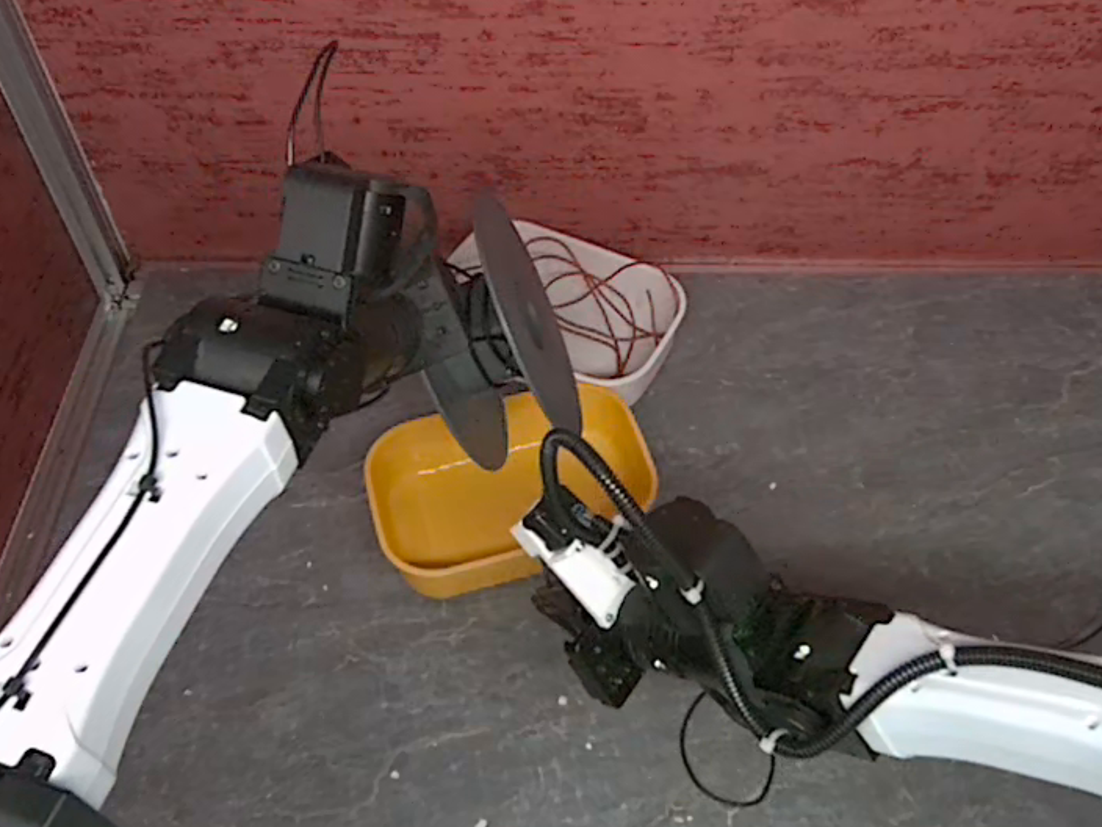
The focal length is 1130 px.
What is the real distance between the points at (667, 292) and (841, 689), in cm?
58.6
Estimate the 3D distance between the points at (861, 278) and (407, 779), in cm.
70.8
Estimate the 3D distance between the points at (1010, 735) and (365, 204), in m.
0.42
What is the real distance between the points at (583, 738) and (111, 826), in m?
0.51
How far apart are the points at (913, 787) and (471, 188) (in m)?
0.70
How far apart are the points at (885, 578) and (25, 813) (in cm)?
76.0
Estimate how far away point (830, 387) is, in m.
1.15
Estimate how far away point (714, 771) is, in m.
0.90
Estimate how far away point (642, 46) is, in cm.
104.6
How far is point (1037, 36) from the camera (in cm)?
104.0
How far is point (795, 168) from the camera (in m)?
1.16
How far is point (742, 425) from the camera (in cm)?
112.0
